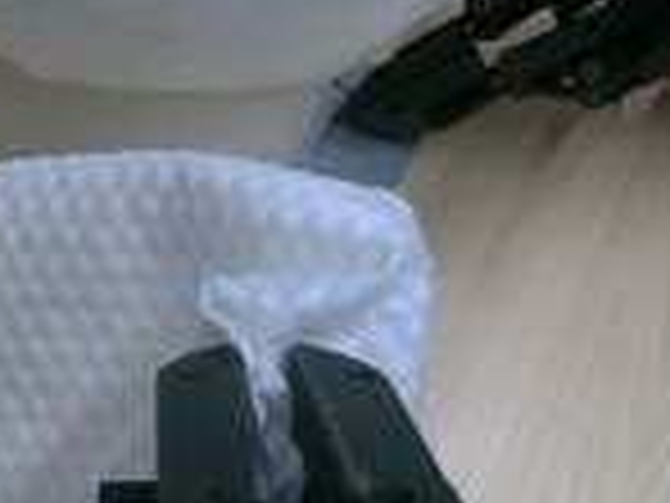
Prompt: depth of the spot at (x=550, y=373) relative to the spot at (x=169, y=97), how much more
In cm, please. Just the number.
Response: 8.0

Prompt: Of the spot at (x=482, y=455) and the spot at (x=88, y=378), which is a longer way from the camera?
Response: spot at (x=482, y=455)

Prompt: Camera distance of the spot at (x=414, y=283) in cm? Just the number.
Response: 14.4

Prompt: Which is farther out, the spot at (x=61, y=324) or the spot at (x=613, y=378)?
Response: spot at (x=613, y=378)

